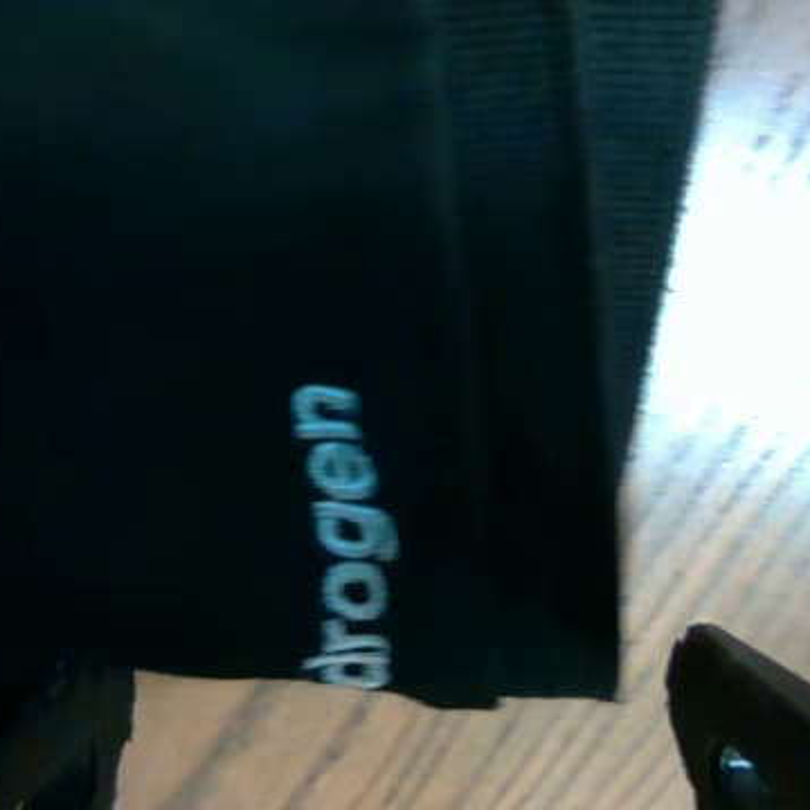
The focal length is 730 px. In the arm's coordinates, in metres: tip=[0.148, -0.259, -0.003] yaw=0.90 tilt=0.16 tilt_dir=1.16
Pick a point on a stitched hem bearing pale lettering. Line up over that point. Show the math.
Stitched hem bearing pale lettering: at (334, 529)
Going straight down, the gripper lands at: (396, 664)
Gap right in the image ≈ -0.007 m
Gap up in the image ≈ 0.025 m
Image right, in the arm's axes = (cos(yaw), sin(yaw)) = (cos(0.90), sin(0.90)) = (0.622, 0.783)
Image up, in the arm's axes = (-sin(yaw), cos(yaw)) = (-0.783, 0.622)
Move = gap right × image right + gap up × image up = -0.007 × (0.622, 0.783) + 0.025 × (-0.783, 0.622) = (-0.024, 0.010) m
New position = tip + move = (0.148, -0.259) + (-0.024, 0.010) = (0.124, -0.249) m
Distance to move = √((-0.024)² + 0.010²) = 0.026 m
Lined up before the move (within 0.02 m)? 0.026 ≥ 0.02, so no
